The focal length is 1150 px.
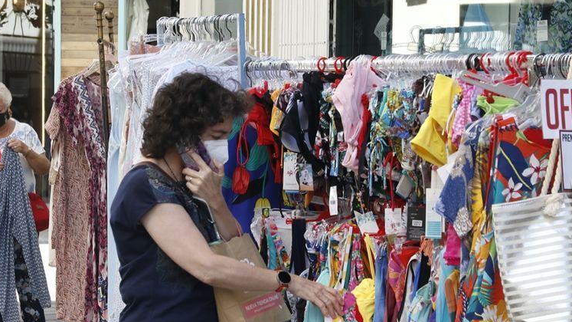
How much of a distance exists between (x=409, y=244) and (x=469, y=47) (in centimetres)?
210

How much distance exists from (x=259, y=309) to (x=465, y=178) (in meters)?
0.81

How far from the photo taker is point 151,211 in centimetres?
364

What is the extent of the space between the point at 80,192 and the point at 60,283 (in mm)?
616

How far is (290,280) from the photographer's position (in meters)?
3.88

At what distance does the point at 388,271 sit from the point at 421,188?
0.34 m

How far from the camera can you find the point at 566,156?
140 inches

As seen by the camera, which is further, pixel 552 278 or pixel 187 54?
pixel 187 54

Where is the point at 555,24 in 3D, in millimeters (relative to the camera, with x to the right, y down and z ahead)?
(1278, -648, 5529)

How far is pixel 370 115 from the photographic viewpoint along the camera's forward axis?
4405 millimetres

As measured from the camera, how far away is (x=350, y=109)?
4.43 meters

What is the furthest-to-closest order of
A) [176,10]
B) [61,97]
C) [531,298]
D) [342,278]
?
[176,10] → [61,97] → [342,278] → [531,298]

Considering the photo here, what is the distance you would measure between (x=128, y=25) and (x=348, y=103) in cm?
1092

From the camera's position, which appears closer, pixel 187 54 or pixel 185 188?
pixel 185 188

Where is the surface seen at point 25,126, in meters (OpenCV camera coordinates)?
(-1.97, -0.26, 8.69)

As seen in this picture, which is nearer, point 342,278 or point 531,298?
point 531,298

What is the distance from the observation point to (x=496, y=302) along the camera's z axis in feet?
11.9

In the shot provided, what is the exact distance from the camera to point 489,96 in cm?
391

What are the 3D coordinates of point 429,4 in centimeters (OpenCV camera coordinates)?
(80, -87, 647)

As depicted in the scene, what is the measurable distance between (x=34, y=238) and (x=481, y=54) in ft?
17.1

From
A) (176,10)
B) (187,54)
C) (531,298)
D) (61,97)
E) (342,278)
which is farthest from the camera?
(176,10)

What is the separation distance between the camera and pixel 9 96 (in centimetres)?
856

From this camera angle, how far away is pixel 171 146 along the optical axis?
3.78 m
